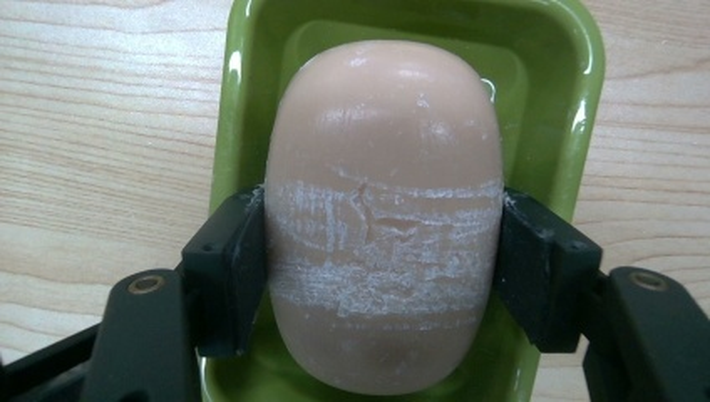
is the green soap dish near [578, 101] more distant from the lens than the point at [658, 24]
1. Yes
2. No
2.
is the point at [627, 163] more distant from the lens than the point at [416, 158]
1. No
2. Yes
2.
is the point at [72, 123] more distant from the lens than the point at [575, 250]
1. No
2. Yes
2.
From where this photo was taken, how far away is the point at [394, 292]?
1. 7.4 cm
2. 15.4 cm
1.
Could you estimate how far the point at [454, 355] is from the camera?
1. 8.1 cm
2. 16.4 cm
1.
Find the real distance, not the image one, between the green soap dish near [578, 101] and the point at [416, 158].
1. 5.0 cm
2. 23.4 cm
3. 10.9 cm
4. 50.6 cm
1.
